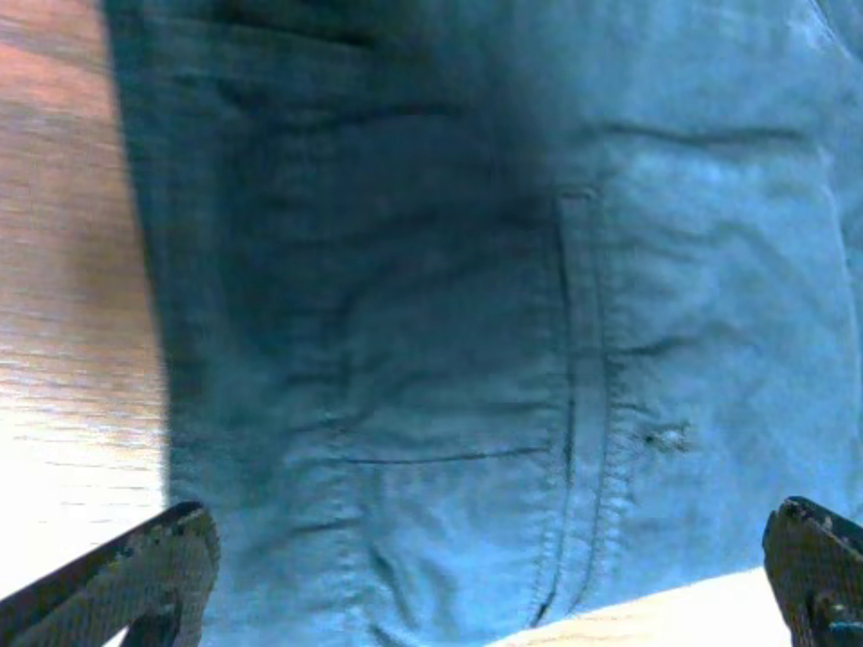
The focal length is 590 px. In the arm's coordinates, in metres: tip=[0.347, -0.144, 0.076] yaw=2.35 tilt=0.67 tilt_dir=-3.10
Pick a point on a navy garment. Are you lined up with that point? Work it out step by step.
Navy garment: pixel (606, 261)
Going straight down, the gripper lands at: (354, 445)
Error right in the picture ≈ 0.087 m
Error up in the picture ≈ 0.059 m
Picture right, in the arm's axes = (cos(yaw), sin(yaw)) = (cos(2.35), sin(2.35)) = (-0.703, 0.711)
Picture up, in the arm's axes = (-sin(yaw), cos(yaw)) = (-0.711, -0.703)
Move = error right × picture right + error up × picture up = 0.087 × (-0.703, 0.711) + 0.059 × (-0.711, -0.703) = (-0.103, 0.020) m
New position = tip + move = (0.347, -0.144) + (-0.103, 0.020) = (0.244, -0.124) m
Distance to move = √((-0.103)² + 0.020²) = 0.105 m
Lined up (within 0.02 m)? 0.105 ≥ 0.02, so no
